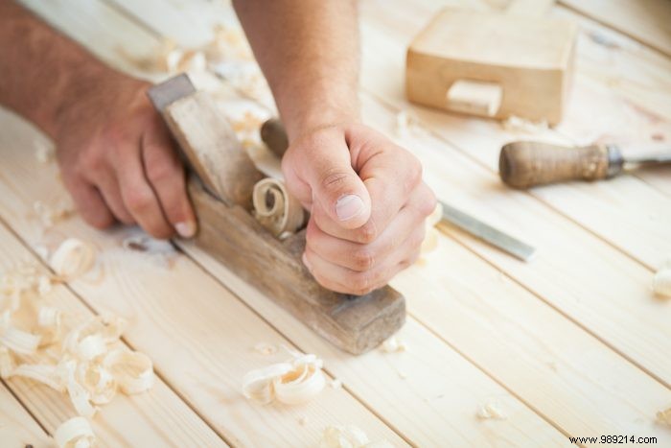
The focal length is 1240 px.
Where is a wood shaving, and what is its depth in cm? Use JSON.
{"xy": [286, 381], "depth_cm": 76.6}
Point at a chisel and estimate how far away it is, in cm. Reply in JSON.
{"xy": [449, 211], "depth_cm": 88.2}
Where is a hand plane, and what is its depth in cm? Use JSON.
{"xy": [250, 238], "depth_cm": 80.7}
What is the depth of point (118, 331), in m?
0.807
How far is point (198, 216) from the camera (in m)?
0.849
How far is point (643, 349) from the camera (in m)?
0.788
